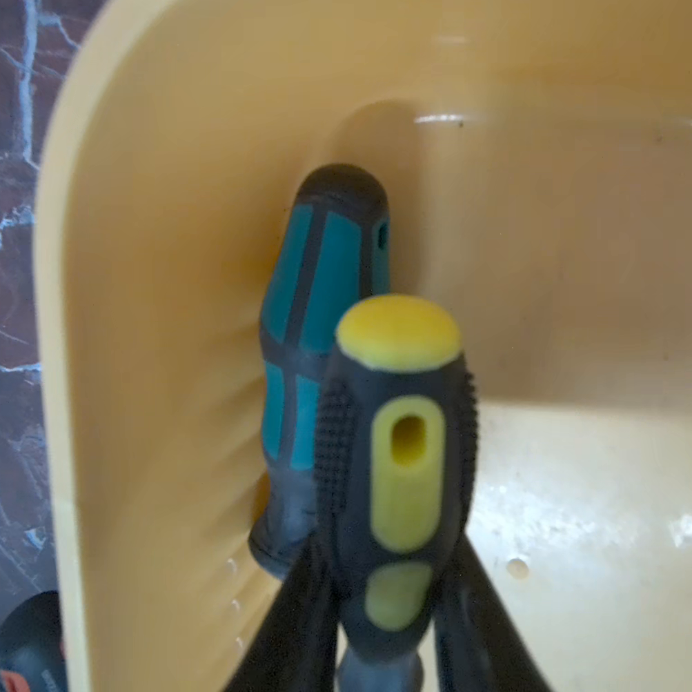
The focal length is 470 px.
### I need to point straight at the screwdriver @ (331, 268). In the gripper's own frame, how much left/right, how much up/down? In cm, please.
Left by 1.1 cm and up by 4.8 cm

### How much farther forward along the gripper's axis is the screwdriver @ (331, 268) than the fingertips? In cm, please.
2.4 cm

